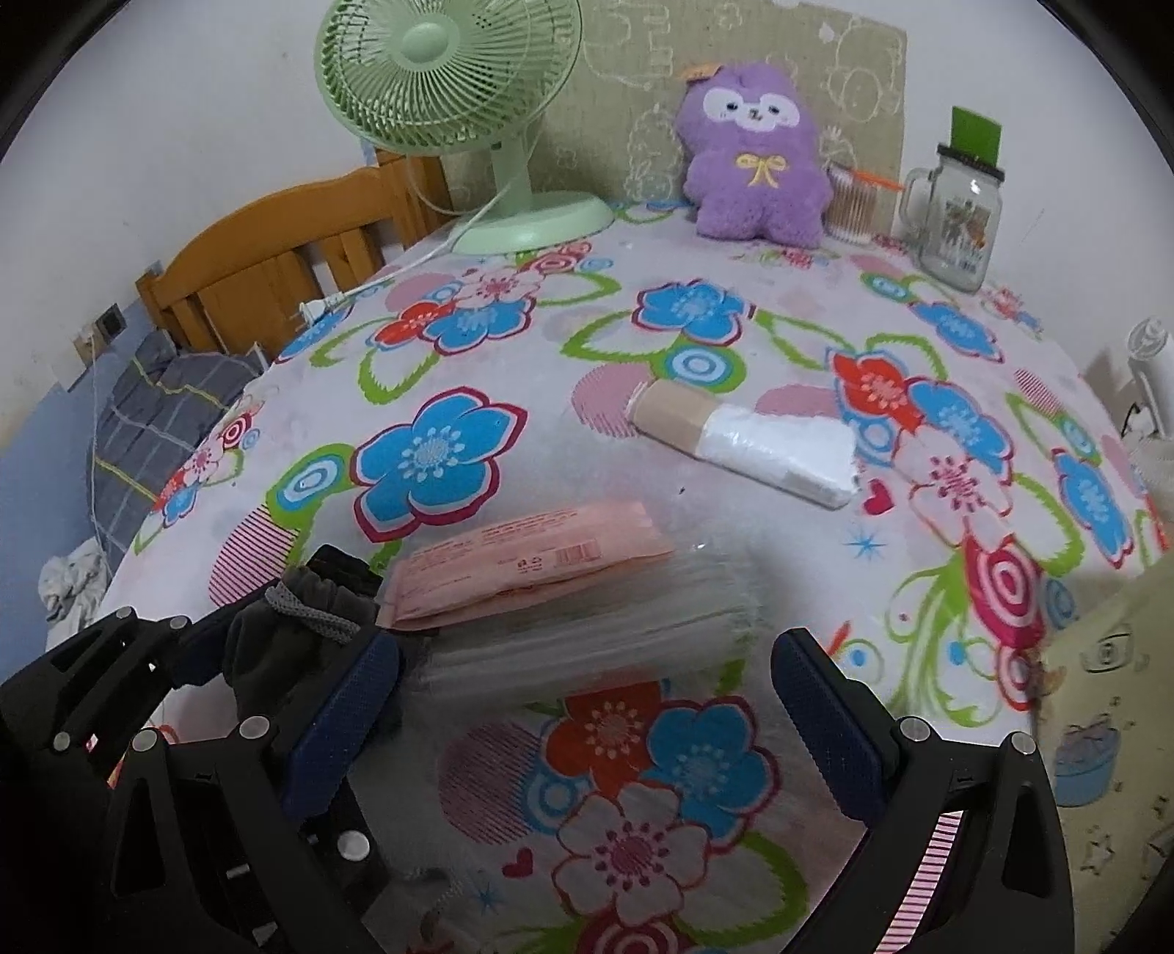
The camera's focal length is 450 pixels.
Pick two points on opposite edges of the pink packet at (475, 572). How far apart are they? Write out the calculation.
Physical span ~ 9.6 cm
Opposite edges: (381, 603), (651, 516)
Span in the image = sqrt((651 - 381)**2 + (603 - 516)**2) = 284 px
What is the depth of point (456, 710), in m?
0.126
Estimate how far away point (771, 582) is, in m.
0.141
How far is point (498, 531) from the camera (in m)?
0.154
